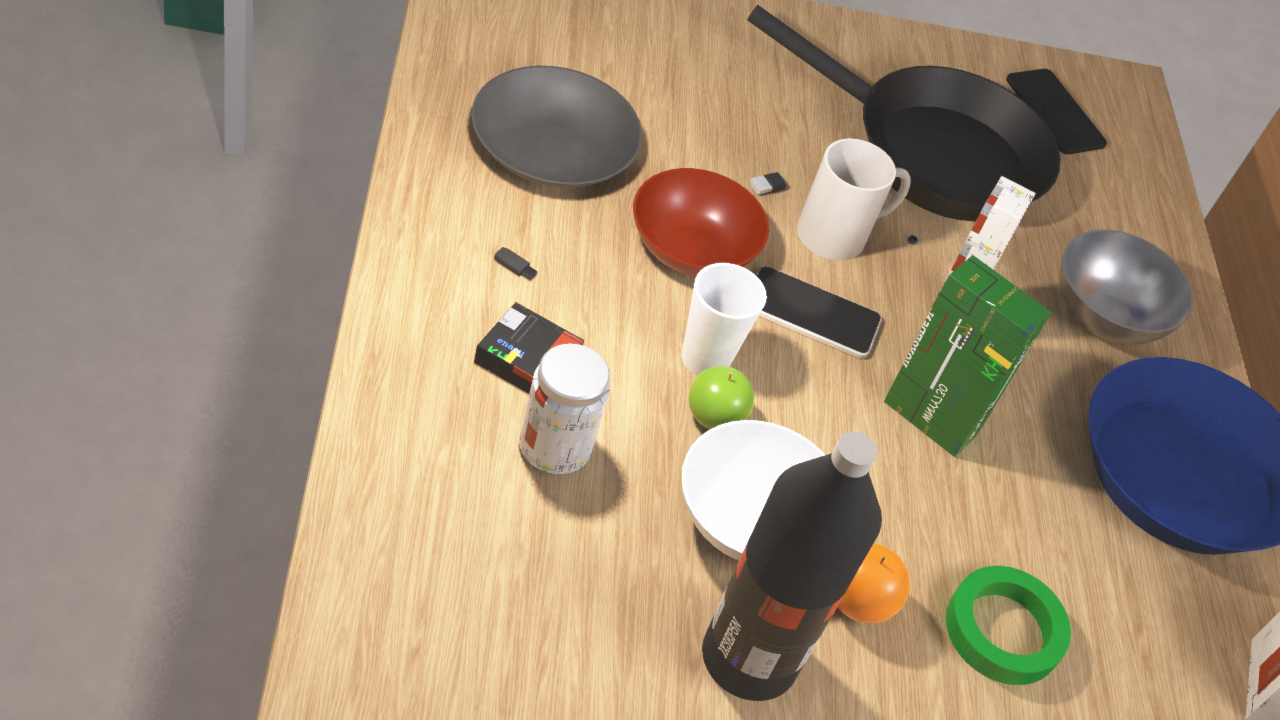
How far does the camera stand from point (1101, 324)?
65.37 inches

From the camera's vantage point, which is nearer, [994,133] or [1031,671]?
[1031,671]

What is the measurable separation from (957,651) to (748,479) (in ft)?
0.813

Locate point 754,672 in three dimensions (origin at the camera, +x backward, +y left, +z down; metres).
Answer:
(-1.312, -0.096, 0.261)

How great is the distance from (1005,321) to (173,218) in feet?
5.779

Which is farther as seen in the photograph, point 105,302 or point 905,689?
point 105,302

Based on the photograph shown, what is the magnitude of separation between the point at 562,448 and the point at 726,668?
0.815 ft

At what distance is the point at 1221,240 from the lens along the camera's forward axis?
2230mm

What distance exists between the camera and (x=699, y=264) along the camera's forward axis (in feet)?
5.453

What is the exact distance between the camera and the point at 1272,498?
1.609 m

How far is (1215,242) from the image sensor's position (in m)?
2.246

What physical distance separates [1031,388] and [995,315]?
240 millimetres

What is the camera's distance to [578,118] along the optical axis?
5.791 ft

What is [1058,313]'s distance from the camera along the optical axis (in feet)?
5.675

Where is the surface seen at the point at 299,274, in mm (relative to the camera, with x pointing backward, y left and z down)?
(-2725, 591, -148)

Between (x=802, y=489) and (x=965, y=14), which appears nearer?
(x=802, y=489)

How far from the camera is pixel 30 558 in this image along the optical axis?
7.493 feet
